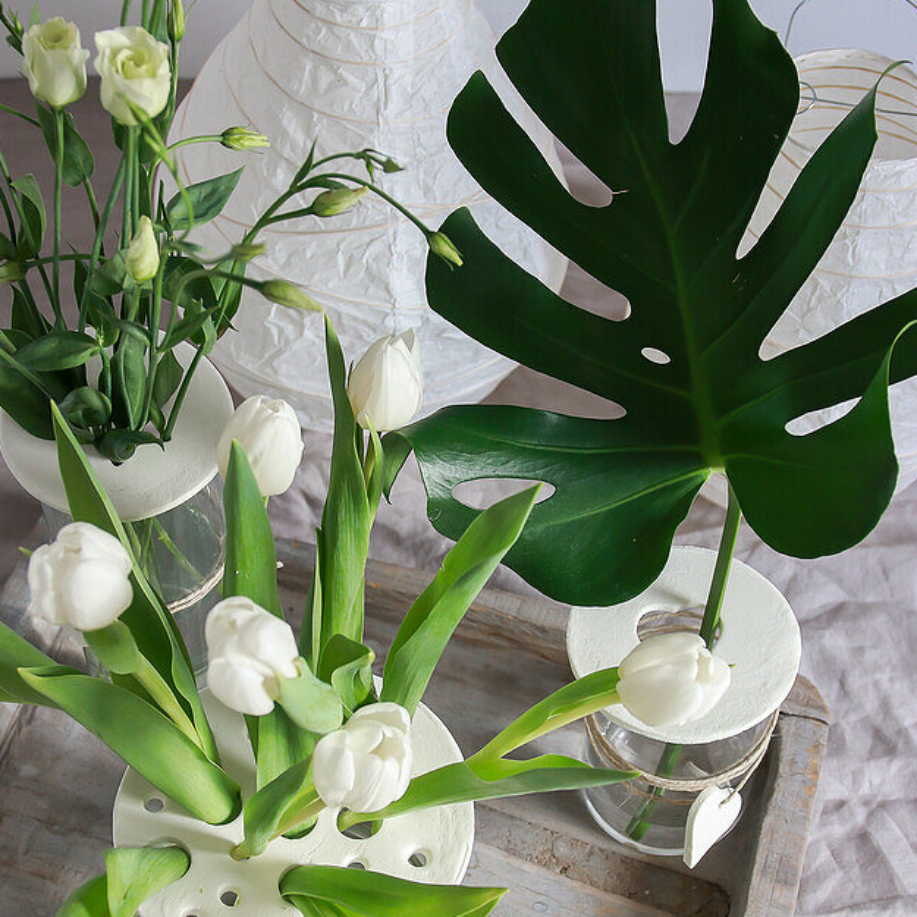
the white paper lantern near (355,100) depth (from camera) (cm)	110.6
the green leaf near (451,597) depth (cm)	87.3
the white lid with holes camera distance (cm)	90.7
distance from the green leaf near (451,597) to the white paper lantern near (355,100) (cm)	34.3
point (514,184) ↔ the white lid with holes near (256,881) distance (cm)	32.0
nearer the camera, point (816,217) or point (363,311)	point (816,217)
